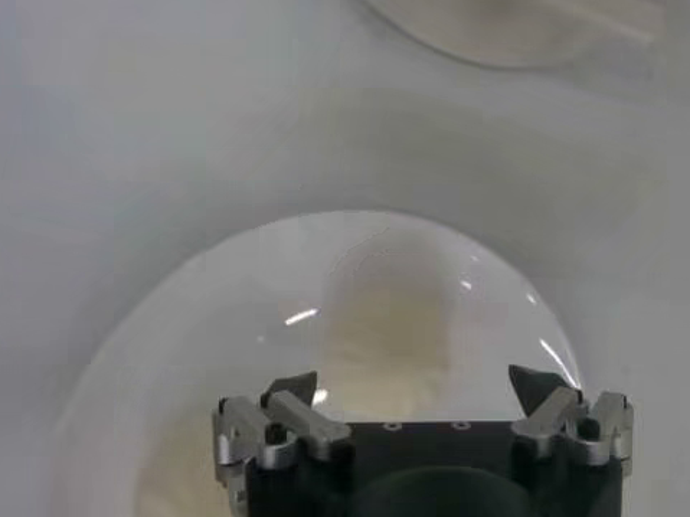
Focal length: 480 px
Input: I'd like the distance from the camera to the spot at (251, 203). Reply in plain English.
Output: The depth is 28.4 centimetres.
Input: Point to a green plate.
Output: The camera can't see the green plate from here.
Input: Give the pixel coordinates of a plate.
Output: (190, 314)
Input: At what distance from the camera does the spot at (130, 366) appear? Reply in plain English.
Output: 25.6 centimetres from the camera.
